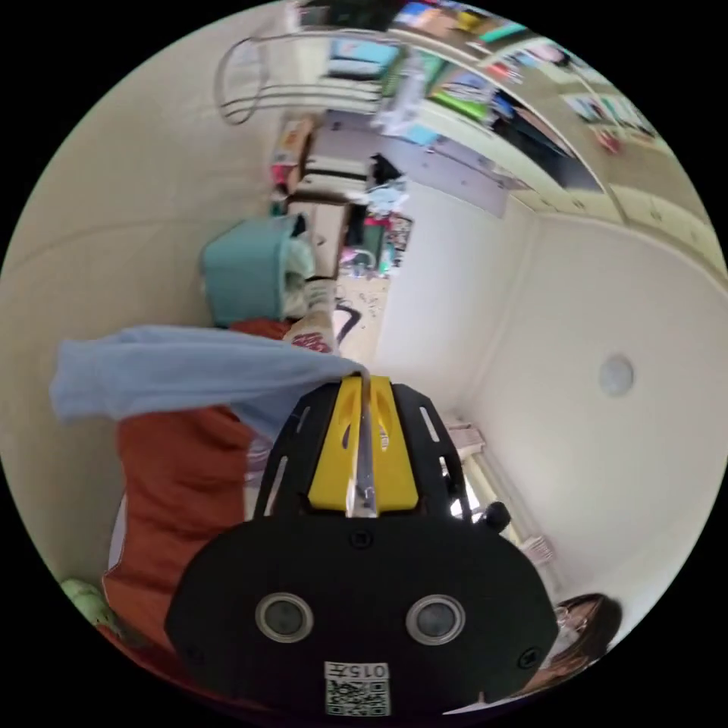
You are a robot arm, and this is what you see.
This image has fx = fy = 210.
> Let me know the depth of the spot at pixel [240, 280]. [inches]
The camera is 20.7 inches from the spot at pixel [240, 280].
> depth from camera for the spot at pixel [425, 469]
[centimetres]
Looks like 6.9 centimetres.
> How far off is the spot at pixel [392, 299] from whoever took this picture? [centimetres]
218.1 centimetres.
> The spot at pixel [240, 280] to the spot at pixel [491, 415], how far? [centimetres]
Roughly 323.5 centimetres.
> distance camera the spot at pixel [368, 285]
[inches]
It's roughly 78.6 inches from the lens.
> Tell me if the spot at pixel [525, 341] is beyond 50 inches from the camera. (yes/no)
Yes.
